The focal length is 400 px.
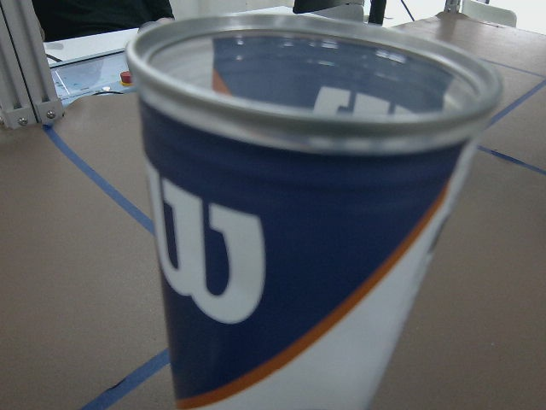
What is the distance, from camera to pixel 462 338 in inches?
11.06

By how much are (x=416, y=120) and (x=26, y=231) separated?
335 millimetres

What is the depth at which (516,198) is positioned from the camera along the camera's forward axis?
0.426 meters

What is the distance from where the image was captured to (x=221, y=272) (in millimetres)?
125

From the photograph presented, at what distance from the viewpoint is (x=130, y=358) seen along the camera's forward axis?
0.837ft

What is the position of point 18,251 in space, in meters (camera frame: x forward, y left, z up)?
(0.323, 0.208, -0.037)

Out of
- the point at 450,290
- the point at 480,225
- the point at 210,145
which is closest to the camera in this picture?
the point at 210,145

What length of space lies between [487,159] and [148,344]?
17.45 inches

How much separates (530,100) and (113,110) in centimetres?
66.2

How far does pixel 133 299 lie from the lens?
0.292 metres

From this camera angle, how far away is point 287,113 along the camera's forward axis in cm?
11.0

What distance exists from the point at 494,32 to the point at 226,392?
3.883 feet

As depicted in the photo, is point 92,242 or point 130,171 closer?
point 92,242

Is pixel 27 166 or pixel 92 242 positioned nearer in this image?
pixel 92 242

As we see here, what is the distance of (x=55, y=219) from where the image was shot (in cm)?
35.7

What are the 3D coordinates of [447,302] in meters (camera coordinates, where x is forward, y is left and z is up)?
(0.306, -0.135, -0.074)

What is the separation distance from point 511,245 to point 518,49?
759 mm

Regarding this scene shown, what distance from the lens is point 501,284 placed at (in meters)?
0.325

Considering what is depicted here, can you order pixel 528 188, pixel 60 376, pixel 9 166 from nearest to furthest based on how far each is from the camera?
pixel 60 376 < pixel 9 166 < pixel 528 188

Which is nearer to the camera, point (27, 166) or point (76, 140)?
point (27, 166)

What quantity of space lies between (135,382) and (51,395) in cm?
4.8

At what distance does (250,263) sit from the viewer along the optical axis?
0.400 feet

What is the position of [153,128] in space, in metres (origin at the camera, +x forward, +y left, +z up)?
(0.125, 0.038, 0.025)
